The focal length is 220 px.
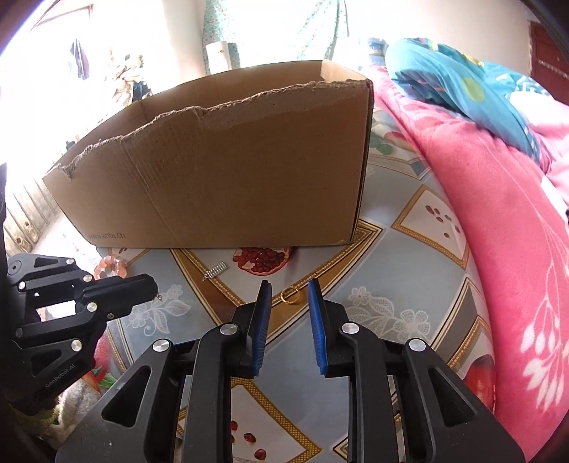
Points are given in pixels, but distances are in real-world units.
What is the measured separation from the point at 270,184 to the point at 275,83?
205 millimetres

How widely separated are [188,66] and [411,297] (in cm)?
219.0

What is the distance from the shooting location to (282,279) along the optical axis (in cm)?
15.4

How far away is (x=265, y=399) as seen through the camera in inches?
4.05

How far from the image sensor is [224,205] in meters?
0.14

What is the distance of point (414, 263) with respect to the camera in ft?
0.48

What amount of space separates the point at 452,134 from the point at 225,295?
0.35m

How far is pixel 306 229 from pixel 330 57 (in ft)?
6.75

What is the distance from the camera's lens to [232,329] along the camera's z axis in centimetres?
7.7

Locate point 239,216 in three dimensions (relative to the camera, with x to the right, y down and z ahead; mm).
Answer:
(-35, -12, 146)

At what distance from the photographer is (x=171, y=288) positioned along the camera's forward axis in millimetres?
160

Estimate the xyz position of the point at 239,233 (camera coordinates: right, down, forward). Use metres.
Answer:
(-0.038, 0.000, 0.161)

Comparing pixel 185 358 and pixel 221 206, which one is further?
pixel 221 206

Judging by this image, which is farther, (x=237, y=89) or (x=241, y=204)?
(x=237, y=89)

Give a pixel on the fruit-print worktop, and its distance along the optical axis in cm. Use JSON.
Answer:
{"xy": [408, 255], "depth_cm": 15.3}

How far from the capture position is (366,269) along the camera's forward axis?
0.495 feet

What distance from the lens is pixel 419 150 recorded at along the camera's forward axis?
27.7cm

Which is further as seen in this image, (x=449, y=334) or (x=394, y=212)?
(x=394, y=212)
